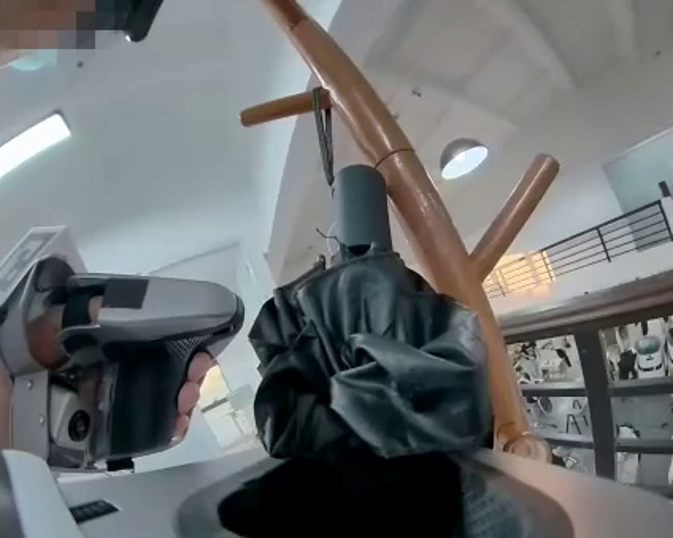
In this image, the depth of the spot at pixel <523, 292> is roughly 5.08 metres.
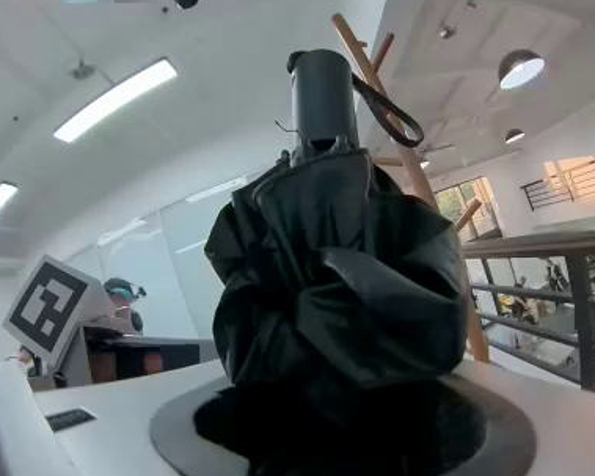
In this image, the depth of the spot at pixel <372, 19> is roughly 0.92 metres.
